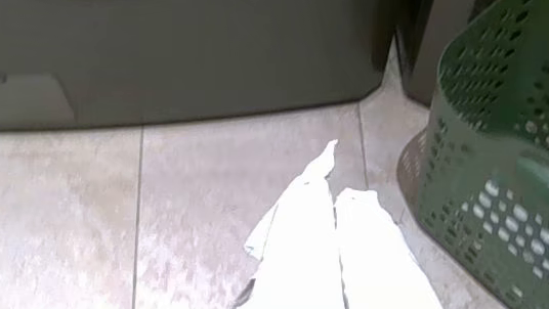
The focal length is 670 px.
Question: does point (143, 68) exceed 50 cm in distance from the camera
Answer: yes

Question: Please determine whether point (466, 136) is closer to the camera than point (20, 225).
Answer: yes

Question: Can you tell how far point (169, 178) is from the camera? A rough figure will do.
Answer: 101 cm

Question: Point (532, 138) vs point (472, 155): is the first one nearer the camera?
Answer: no

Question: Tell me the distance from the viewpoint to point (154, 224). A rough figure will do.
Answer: 97 cm

